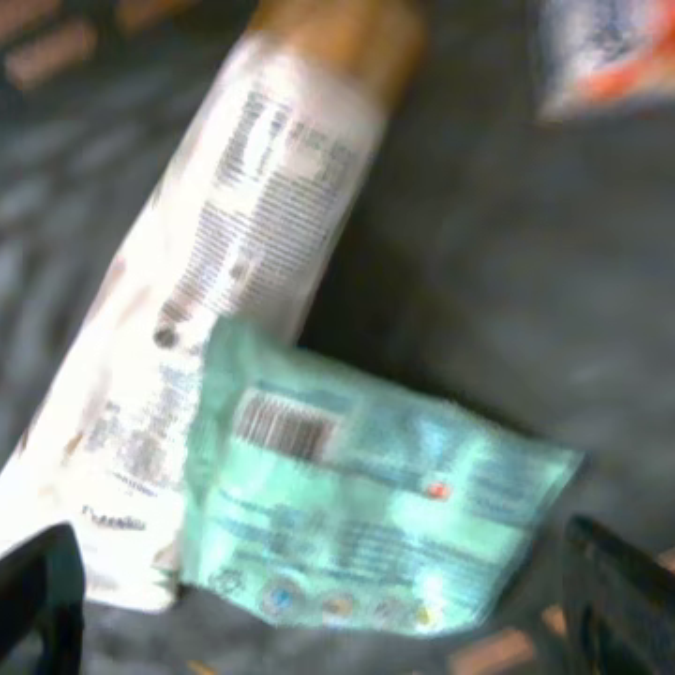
[request] Is the teal pouch more than 100 millimetres wide, edge to edge?
[reply] no
[request] Quick one: depth of the orange packet in mm? Roughly is fine. Just the number.
[reply] 179
